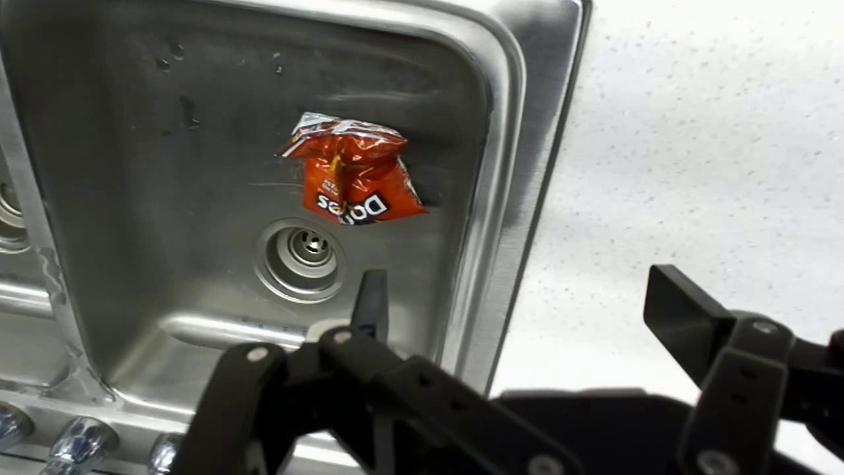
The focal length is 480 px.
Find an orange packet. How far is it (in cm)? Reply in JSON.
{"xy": [359, 175], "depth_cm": 45.2}
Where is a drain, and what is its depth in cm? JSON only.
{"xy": [301, 260], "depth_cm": 60.5}
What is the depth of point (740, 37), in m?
0.291
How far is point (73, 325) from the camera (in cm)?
47.8
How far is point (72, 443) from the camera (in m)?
0.518
